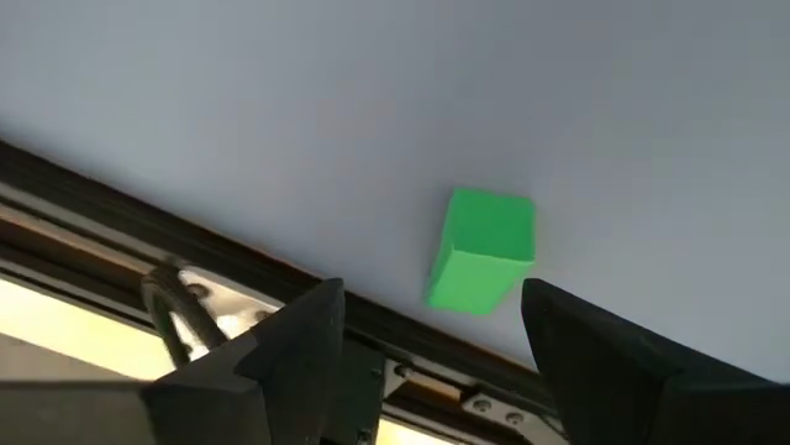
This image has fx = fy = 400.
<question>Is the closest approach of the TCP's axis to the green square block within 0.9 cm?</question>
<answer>nope</answer>
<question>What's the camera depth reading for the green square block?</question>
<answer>about 14.2 cm</answer>
